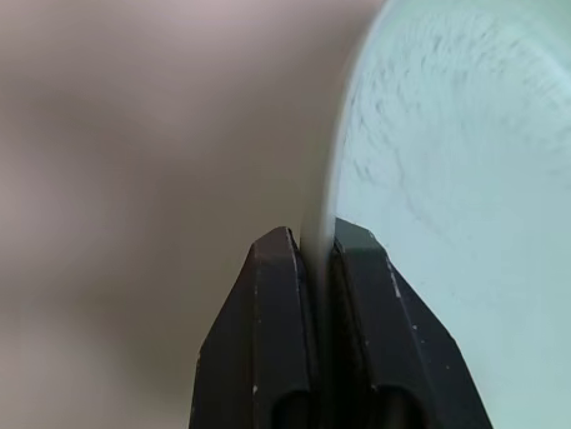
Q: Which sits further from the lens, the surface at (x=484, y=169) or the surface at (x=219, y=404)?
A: the surface at (x=484, y=169)
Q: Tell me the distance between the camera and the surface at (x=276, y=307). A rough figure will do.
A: 7 cm
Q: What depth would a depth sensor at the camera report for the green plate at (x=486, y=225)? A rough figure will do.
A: 15 cm
